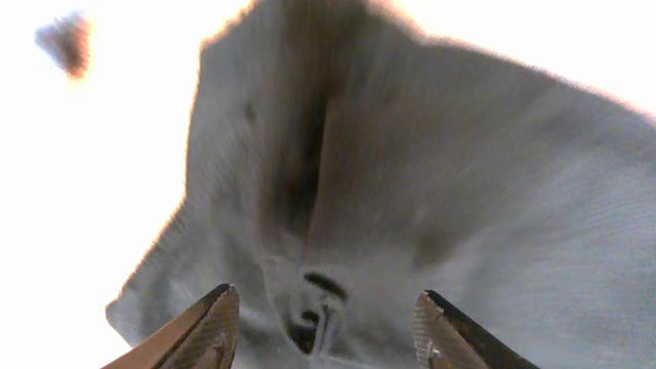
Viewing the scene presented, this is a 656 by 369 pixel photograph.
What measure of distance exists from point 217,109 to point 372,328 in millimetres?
121

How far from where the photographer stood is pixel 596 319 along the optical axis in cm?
13.2

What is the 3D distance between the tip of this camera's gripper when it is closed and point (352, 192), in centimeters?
5.4

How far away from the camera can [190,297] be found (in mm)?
172

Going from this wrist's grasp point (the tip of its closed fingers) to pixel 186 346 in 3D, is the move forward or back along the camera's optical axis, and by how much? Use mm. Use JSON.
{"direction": "back", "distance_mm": 32}

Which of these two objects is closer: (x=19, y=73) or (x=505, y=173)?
(x=505, y=173)

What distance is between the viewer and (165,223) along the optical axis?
0.159m

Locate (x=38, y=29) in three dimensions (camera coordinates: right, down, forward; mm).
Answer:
(-121, -65, 137)

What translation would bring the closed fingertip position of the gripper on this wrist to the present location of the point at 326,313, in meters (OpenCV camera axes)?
(0.000, 0.028, 0.064)

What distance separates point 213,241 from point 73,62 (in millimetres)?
97

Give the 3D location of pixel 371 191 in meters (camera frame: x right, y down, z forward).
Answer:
(0.017, 0.002, 0.136)

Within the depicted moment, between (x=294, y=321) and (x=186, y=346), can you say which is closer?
(x=186, y=346)

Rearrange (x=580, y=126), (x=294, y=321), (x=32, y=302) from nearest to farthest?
(x=580, y=126) < (x=294, y=321) < (x=32, y=302)

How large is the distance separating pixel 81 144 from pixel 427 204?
0.516ft

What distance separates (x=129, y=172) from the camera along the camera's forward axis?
0.501 ft

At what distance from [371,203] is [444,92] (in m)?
0.051

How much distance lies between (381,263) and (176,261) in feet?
0.330

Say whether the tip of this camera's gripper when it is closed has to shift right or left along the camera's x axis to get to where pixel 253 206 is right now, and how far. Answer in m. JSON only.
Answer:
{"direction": "left", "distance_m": 0.032}

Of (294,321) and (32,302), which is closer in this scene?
(294,321)

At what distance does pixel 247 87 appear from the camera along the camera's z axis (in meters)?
0.129

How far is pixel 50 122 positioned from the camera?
0.496ft

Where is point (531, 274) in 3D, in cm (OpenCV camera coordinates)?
(8.1, 3.6, 13.2)

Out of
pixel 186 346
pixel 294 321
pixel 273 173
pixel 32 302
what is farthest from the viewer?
pixel 32 302

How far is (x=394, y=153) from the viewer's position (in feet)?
0.423

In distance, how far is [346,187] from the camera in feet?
0.453

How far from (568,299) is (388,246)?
7.4cm

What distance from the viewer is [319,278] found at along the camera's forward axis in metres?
0.154
